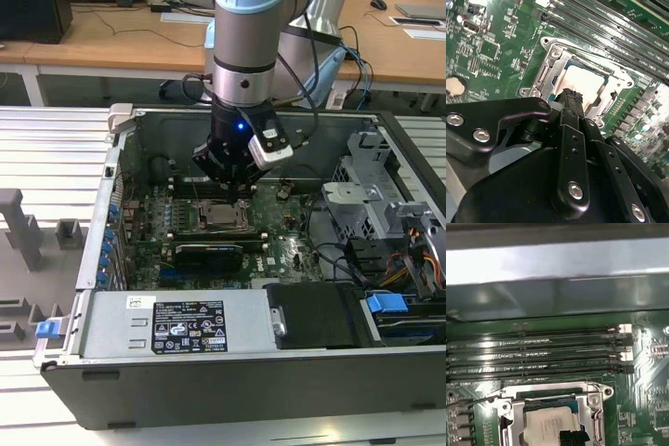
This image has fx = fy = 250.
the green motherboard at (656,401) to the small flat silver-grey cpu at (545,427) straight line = 9 centimeters.
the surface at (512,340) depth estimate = 19 centimeters.
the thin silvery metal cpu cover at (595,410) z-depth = 19 centimeters.
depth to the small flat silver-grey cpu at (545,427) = 18 centimeters.
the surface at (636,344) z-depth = 20 centimeters.
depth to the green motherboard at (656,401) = 20 centimeters.
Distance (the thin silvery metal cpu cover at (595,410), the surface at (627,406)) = 3 centimeters.
